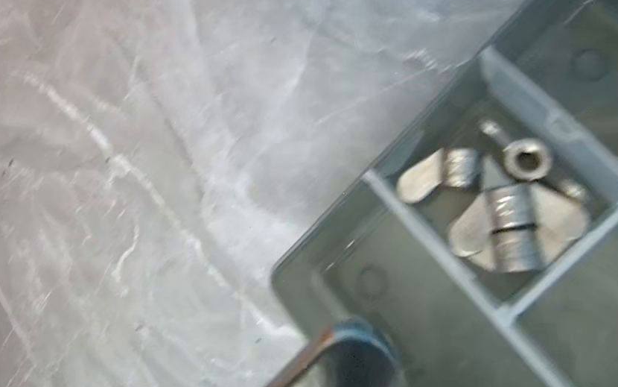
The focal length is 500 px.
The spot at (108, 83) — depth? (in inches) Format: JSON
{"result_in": 13.5}
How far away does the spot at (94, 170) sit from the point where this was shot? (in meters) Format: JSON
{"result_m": 0.338}
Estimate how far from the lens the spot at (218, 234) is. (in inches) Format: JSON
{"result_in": 11.7}
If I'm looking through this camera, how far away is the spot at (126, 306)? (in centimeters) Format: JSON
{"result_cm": 31.5}
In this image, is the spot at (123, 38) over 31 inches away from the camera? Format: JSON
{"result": false}
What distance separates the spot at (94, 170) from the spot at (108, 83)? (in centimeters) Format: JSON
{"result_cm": 5.8}
